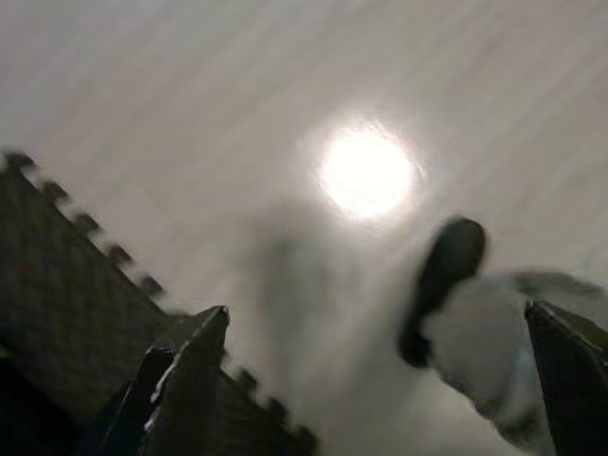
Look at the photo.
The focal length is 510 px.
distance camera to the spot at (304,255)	61.3 cm
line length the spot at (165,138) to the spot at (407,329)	37.2 cm
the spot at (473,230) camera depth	57.4 cm
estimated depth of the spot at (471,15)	58.1 cm
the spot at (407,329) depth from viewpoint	60.2 cm
